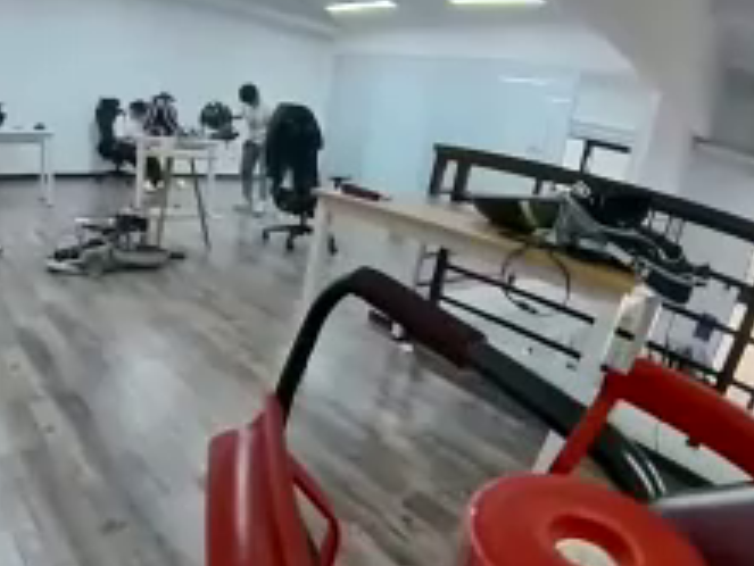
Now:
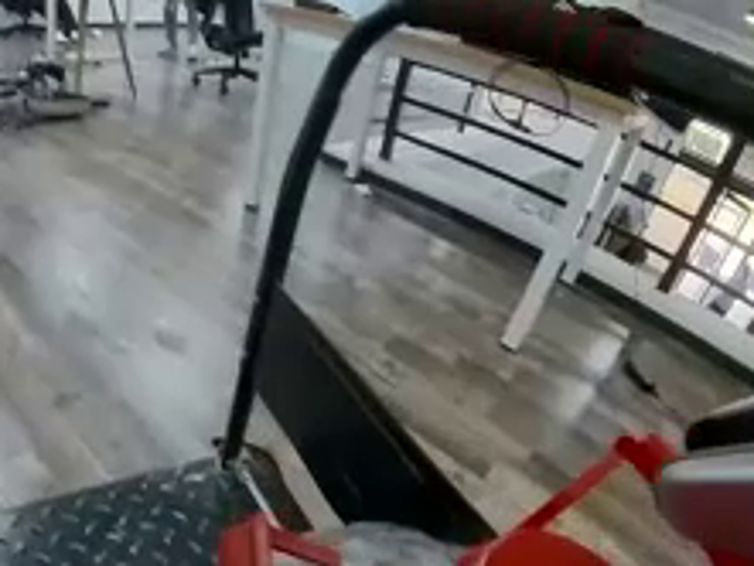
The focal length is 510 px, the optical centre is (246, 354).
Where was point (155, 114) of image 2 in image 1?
[224, 268]
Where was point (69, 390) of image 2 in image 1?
[116, 518]
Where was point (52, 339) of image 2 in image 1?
[108, 472]
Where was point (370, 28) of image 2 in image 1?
[331, 291]
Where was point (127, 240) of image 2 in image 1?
[185, 389]
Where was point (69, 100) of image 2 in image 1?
[149, 252]
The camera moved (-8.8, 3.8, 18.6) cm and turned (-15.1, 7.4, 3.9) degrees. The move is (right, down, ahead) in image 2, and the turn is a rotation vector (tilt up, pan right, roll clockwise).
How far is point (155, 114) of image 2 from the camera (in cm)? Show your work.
Match in image 1: (224, 268)
Lens distortion: too large to triangulate
Depth by eye: about 286.4 cm
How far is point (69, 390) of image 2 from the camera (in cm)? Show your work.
Match in image 1: (116, 518)
Lens distortion: too large to triangulate
Depth by eye: about 108.9 cm
